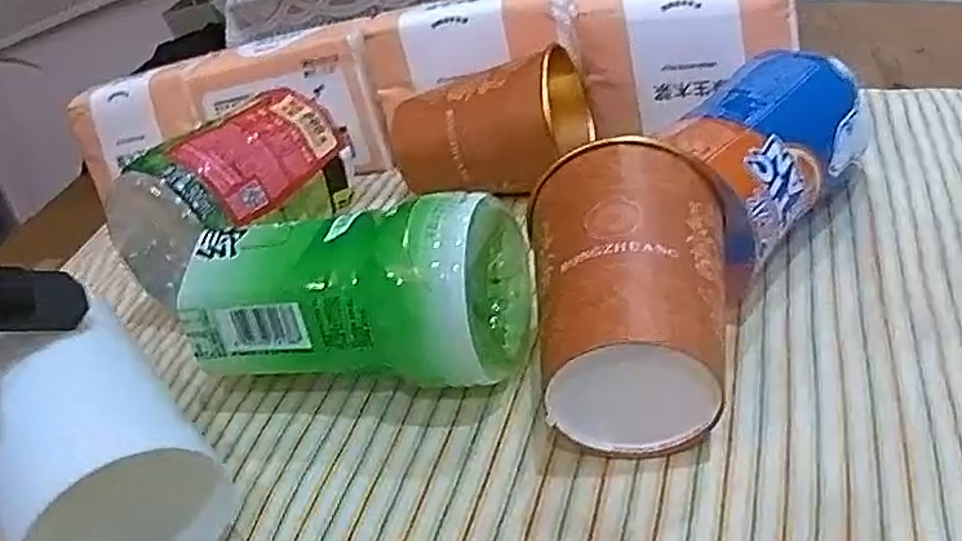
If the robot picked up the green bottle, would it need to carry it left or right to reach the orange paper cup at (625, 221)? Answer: right
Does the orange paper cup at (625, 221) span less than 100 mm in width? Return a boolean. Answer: true
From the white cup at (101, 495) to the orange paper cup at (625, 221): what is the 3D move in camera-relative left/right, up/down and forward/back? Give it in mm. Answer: right 147 mm / up 79 mm / forward 34 mm
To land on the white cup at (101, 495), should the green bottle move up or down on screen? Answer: down
